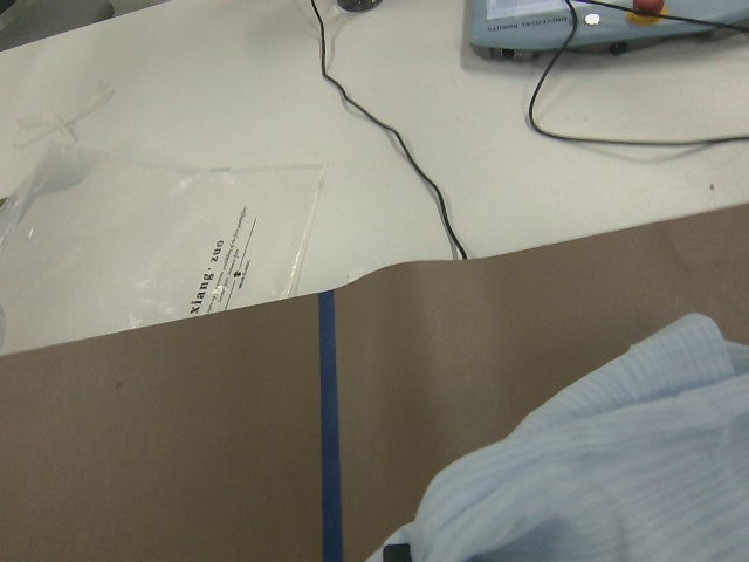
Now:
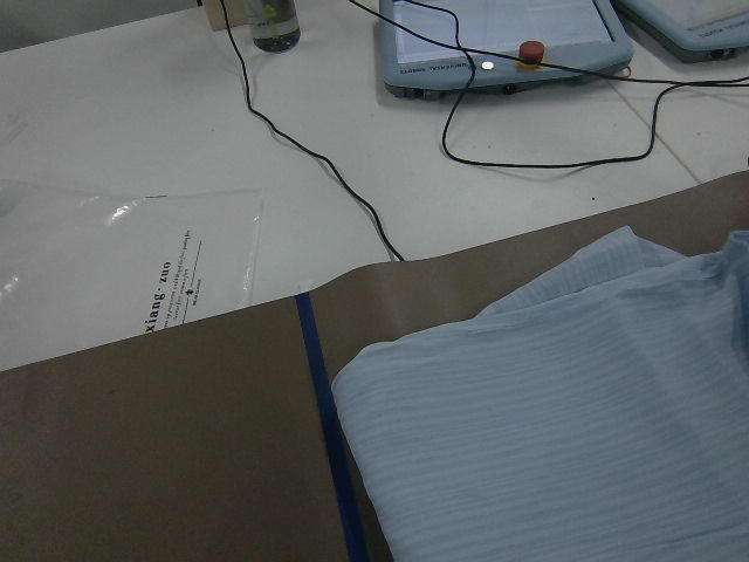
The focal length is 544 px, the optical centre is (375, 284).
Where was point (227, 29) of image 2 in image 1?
out of view
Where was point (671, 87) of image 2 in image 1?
out of view
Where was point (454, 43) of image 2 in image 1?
out of view
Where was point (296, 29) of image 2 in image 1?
out of view
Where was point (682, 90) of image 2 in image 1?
out of view
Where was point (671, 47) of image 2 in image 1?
out of view
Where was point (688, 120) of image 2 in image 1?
out of view
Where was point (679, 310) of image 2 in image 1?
out of view
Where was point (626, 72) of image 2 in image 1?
out of view
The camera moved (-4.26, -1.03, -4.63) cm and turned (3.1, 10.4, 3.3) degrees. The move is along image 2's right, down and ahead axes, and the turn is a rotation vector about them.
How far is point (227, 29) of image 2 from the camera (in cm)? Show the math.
In image 1: out of view, so can't triangulate
Estimated depth ~ 78.5 cm
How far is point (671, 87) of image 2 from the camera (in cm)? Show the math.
In image 1: out of view, so can't triangulate
Estimated depth ~ 64.2 cm
